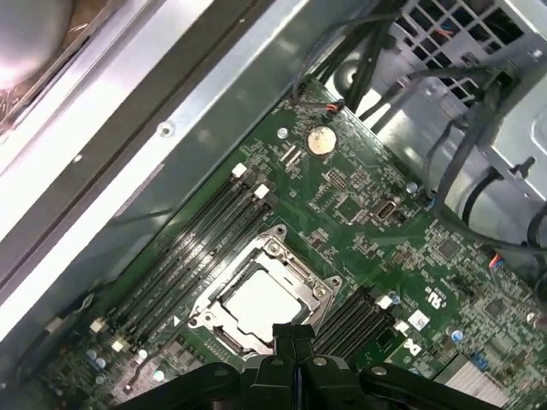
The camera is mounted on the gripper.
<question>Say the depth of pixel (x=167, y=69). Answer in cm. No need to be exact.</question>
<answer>9 centimetres</answer>
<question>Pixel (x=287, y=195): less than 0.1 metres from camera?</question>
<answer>no</answer>
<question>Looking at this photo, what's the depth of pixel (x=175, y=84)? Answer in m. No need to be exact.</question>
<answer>0.09 metres</answer>
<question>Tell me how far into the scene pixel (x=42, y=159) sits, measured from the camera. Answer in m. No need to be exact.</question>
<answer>0.27 metres</answer>
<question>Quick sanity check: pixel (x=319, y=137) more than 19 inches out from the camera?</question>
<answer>no</answer>
